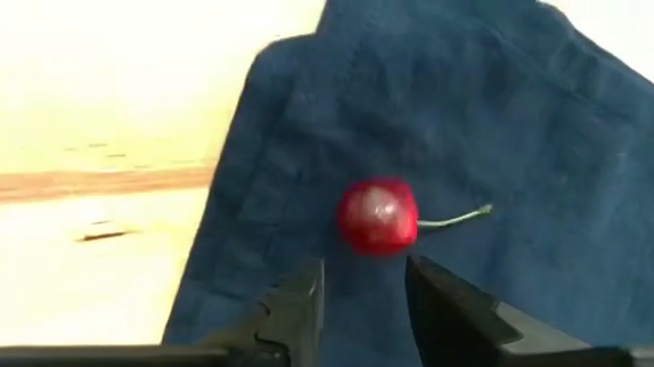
[request] What's the red berry's width? Roughly is fine.
[reply] 2 centimeters
